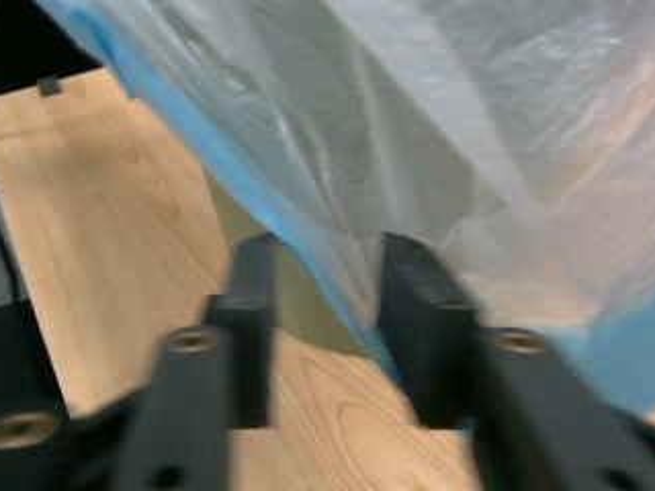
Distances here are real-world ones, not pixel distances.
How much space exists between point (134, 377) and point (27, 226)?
0.514 ft

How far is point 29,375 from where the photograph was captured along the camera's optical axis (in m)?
0.27

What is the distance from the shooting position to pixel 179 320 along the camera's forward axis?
225mm

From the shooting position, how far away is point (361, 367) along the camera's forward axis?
8.19 inches

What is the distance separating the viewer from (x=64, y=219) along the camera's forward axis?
28.7cm

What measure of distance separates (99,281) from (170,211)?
0.07 meters

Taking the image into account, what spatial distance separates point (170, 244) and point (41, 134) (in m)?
0.21

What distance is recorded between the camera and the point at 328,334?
0.21 metres

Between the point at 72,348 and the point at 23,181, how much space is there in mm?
184

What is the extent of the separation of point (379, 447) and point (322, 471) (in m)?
0.03

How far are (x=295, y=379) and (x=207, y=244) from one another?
0.11 metres

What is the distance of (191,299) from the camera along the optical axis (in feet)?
0.77

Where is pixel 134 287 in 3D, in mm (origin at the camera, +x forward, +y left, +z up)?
(242, 109, -24)

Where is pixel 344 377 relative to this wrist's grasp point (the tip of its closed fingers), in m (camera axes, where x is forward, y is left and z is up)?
(0.091, -0.008, -0.054)

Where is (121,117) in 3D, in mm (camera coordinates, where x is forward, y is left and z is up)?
(397, 191, 119)

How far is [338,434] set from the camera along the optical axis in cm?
18.3

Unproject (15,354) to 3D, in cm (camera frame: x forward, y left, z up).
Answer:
(28.2, 21.1, -7.4)

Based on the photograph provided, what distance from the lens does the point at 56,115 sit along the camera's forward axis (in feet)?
1.32

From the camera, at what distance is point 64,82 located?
463mm
